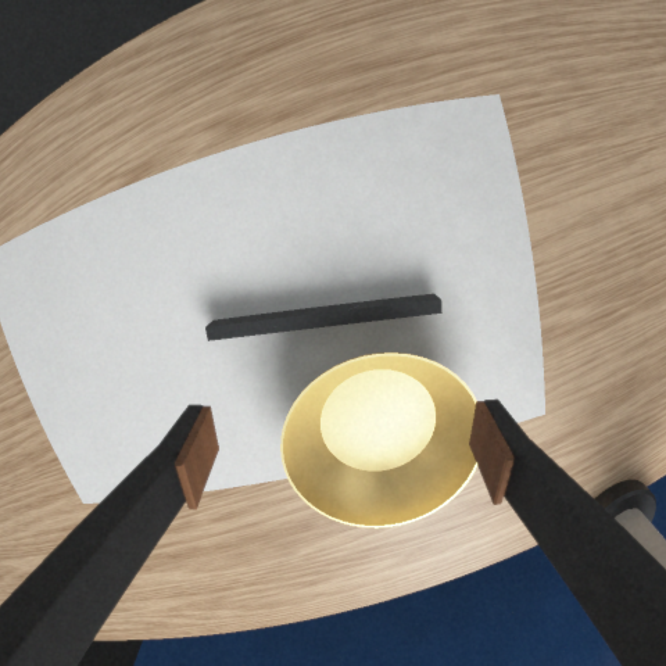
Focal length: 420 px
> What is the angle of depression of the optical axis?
74 degrees.
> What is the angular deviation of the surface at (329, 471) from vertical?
39 degrees.
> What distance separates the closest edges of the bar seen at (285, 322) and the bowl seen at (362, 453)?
2.0 centimeters.
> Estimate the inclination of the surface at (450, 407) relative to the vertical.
38 degrees.
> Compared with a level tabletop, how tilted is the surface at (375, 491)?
53 degrees.
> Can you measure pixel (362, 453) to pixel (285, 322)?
10.9 centimeters.
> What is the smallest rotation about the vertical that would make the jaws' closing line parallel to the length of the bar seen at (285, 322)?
6 degrees.
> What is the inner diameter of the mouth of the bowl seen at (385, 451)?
12.2 centimeters.
